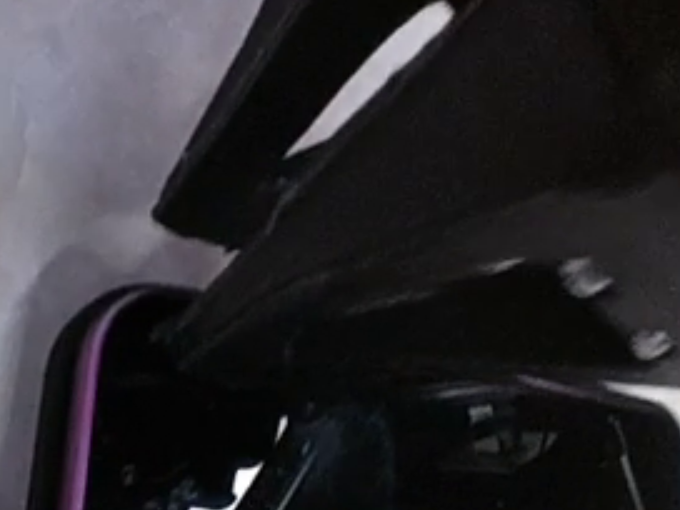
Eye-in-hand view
Pixel (141, 356) is how far from the camera? Tell me briefly.
Depth: 12.4 cm.

I need the actual distance from pixel (401, 491) to pixel (101, 396), not the on-screen one. Tell me briefly.
Best guess: 5.4 cm.

i need the depth for pixel (401, 491)
Tell me briefly.
Estimated at 14.3 cm.

Tell me the distance from the camera to pixel (73, 176). Tell me briefly.
Pixel (73, 176) sits about 14.5 cm away.

Which of the two, pixel (101, 396) or pixel (576, 121), is further from the camera? Tell me briefly.
Pixel (101, 396) is the more distant one.

what depth is pixel (271, 131) at
Tell me briefly.
It's roughly 12.2 cm from the lens.

In the actual world, pixel (271, 131) is how far from pixel (133, 13)? Tell me briefly.
They're about 5.7 cm apart.

Estimate the camera's range to pixel (133, 13). Tell me briefly.
The camera is 16.1 cm from pixel (133, 13).

